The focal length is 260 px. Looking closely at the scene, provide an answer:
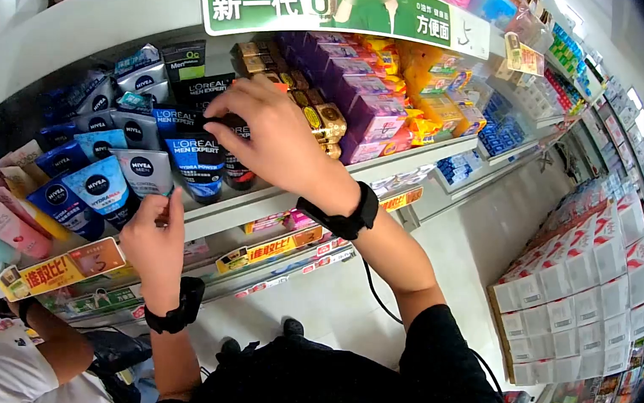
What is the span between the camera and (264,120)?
0.21 m

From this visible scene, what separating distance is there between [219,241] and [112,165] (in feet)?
1.40

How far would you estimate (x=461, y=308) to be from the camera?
1524mm

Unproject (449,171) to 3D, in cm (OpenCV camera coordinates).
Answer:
(81.1, -18.7, 151.2)

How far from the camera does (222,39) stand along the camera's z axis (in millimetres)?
510

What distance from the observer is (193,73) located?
0.34 metres

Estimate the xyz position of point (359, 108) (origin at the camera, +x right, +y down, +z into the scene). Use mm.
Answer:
(58, -137, 369)

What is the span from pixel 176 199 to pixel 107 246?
0.452ft

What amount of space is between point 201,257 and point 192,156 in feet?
1.26

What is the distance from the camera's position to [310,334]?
4.712ft

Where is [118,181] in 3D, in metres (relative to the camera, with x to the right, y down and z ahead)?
(-0.235, -0.024, 0.236)

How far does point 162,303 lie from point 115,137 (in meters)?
0.21

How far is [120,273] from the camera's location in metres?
0.48

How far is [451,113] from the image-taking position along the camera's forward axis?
56.1 cm

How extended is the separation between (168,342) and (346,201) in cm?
30.4

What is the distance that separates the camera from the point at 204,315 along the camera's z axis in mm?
1150

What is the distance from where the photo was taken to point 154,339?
0.27 m
